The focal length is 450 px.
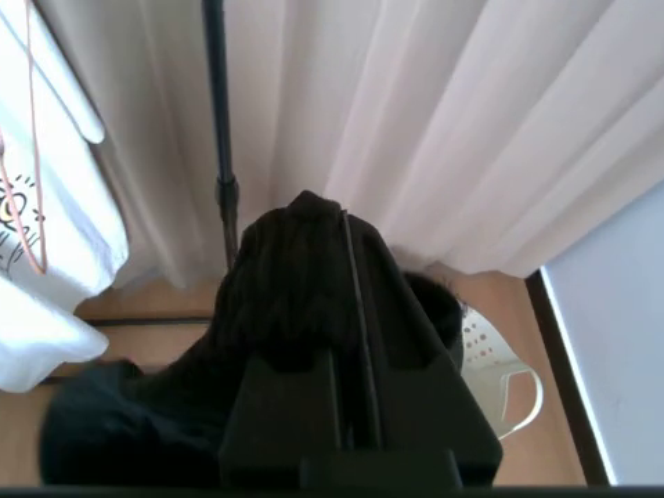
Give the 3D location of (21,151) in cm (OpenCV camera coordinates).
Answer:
(-44.7, -14.1, 61.8)

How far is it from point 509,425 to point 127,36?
3.485 ft

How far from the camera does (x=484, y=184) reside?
3.465 feet

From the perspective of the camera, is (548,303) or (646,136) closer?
(646,136)

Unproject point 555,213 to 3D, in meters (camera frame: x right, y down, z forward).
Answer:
(0.590, -0.093, 1.237)

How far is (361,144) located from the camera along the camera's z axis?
88.7 centimetres

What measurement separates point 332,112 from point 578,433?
3.922 feet

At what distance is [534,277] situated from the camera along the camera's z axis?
1.544 metres

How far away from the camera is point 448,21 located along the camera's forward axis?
25.48 inches

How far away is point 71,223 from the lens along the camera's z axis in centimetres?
79.5

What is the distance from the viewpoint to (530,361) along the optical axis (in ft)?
4.759

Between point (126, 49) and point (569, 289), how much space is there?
1.327 meters

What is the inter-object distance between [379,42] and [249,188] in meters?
0.471

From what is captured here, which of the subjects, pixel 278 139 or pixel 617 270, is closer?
pixel 278 139

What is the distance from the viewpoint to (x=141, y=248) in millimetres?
1179

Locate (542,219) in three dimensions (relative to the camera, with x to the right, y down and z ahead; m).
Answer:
(0.565, -0.079, 1.252)

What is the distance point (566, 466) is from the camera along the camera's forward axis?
1329 mm

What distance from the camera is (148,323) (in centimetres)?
129.6

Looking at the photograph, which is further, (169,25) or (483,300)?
(483,300)

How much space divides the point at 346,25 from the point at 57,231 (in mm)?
600

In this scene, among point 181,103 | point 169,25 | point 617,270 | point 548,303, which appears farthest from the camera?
point 548,303

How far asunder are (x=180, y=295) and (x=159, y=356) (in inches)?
7.61

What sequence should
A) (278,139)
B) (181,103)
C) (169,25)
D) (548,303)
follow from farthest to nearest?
(548,303) > (278,139) > (181,103) > (169,25)
